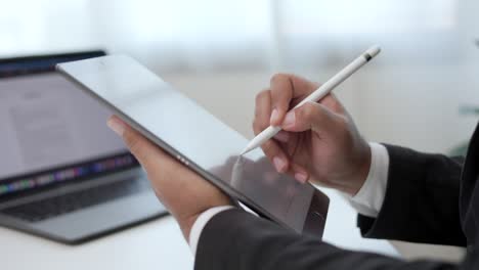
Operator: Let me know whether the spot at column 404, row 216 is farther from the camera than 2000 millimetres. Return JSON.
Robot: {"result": false}
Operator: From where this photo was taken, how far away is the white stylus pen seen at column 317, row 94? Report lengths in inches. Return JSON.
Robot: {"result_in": 34.1}
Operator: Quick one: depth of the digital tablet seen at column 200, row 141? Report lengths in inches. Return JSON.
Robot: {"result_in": 31.1}
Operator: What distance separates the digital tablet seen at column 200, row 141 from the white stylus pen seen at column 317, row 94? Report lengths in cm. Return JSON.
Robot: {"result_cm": 15.0}
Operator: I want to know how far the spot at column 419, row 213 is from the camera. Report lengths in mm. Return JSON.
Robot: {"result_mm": 873}
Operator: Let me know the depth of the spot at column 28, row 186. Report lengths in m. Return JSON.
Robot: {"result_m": 1.004}
